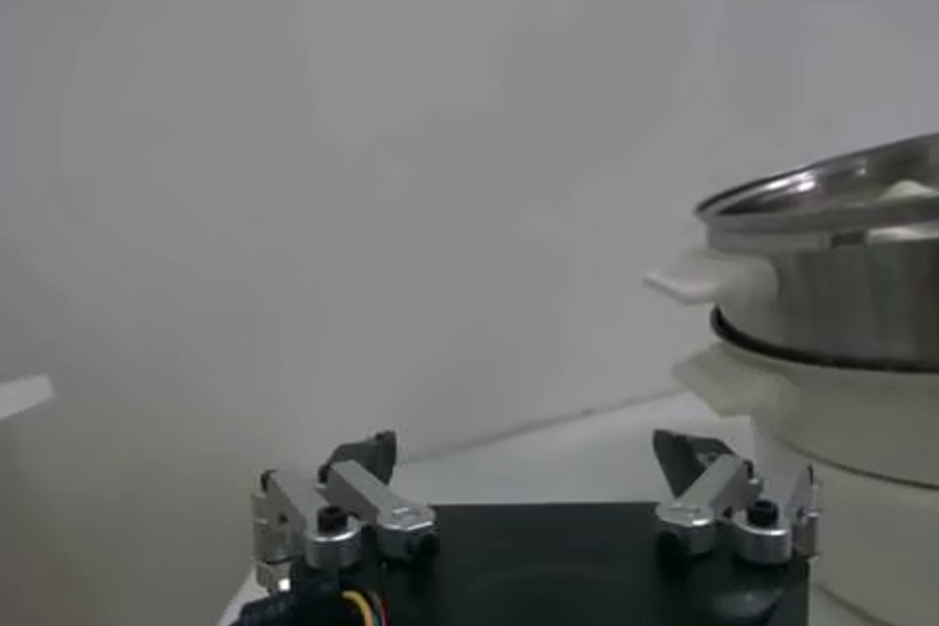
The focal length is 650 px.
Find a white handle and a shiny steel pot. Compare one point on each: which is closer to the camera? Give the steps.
White handle: at (713, 277), depth ≈ 32.7 cm
Shiny steel pot: at (918, 255), depth ≈ 25.7 cm
Compare the depths: 25.7 < 32.7
Answer: shiny steel pot
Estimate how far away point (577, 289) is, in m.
0.683
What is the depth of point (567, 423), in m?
0.696
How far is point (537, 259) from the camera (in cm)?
67.7
